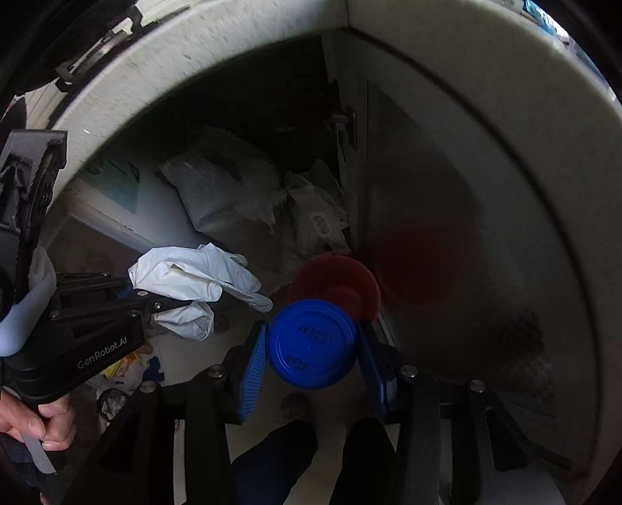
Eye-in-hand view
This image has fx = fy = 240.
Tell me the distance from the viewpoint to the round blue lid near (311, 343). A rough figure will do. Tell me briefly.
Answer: 11 centimetres from the camera.
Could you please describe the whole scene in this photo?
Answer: A wide-angle view looks down past a pale, curved edge into a dim, cluttered area, with dark gripper jaws holding a round blue object in the foreground. On the left, another black gripper with a hand on its handle holds a crumpled white cloth-like item. Behind them are a red container, some pale plastic bags and a person's legs in dark trousers.
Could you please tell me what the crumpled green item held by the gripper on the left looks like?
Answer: It's white, not green, and looks like thin cloth.
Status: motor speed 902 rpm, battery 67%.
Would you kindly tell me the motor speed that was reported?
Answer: 902 rpm
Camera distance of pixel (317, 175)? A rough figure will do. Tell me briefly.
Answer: 48 centimetres, roughly.
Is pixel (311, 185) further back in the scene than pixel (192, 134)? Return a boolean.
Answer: true
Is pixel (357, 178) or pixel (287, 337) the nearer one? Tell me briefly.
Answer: Pixel (287, 337) sits closer.
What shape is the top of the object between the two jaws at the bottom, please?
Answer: Round
